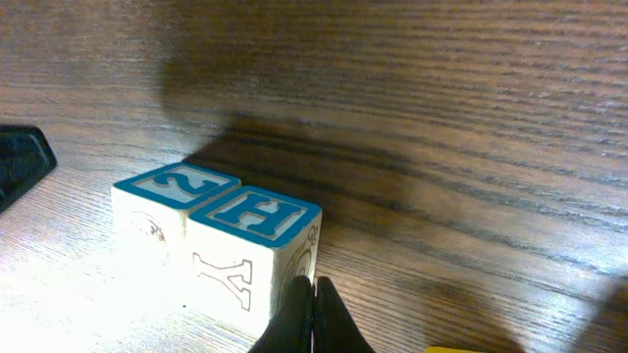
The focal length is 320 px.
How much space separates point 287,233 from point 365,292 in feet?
0.133

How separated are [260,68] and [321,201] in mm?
46

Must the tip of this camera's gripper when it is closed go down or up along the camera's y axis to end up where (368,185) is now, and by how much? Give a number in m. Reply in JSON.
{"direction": "up", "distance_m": 0.032}

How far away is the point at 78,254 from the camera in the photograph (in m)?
0.171

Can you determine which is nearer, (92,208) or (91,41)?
(91,41)

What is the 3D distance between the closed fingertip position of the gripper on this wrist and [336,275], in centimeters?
1.8

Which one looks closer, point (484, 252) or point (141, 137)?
point (484, 252)

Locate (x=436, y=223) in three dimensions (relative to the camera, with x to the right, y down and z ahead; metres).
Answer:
(0.036, 0.014, 0.092)

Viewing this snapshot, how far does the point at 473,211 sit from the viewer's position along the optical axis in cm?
8.7

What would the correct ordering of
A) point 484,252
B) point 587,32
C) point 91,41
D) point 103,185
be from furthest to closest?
point 103,185, point 91,41, point 484,252, point 587,32

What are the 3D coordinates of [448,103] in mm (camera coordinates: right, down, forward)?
(36, -19, 82)

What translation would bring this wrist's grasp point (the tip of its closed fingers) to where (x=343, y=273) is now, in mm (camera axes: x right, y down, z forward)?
(11, -2, 14)

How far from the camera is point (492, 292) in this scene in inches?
3.58

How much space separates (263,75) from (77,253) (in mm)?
151

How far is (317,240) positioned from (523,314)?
63 millimetres

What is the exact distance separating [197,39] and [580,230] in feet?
0.404

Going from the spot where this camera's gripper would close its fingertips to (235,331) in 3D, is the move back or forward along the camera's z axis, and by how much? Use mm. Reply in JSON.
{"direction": "forward", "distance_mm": 44}

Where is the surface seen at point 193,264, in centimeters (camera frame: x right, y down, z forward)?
(-3.4, 2.5, 9.1)

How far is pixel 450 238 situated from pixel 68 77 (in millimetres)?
162

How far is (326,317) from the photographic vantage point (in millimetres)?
68

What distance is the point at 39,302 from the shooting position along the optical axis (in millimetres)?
204

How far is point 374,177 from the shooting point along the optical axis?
0.095 metres

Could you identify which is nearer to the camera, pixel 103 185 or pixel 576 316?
pixel 576 316

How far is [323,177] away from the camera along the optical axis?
0.333 ft

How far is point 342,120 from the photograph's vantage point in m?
0.094

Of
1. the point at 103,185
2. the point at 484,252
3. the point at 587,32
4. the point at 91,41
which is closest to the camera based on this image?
the point at 587,32

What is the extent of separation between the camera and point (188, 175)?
111mm
